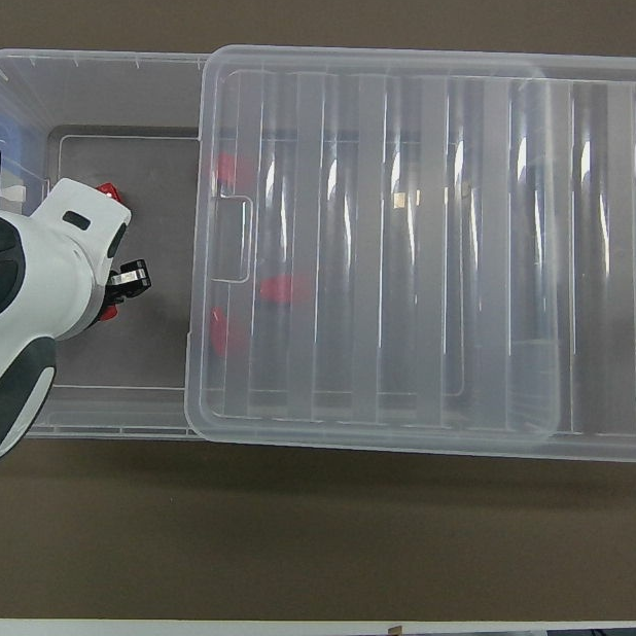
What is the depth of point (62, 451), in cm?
83.7
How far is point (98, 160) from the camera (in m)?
0.875
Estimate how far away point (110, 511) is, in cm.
82.2
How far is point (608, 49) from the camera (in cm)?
88.5
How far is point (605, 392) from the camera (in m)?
0.658
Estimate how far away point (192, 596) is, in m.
0.814
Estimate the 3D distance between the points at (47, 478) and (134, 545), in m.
0.129
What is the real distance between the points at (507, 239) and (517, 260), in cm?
2.2
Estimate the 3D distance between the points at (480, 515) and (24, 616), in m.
0.540
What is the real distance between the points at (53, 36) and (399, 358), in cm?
58.6
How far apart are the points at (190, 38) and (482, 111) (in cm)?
38.1
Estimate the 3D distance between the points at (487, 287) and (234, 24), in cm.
46.0
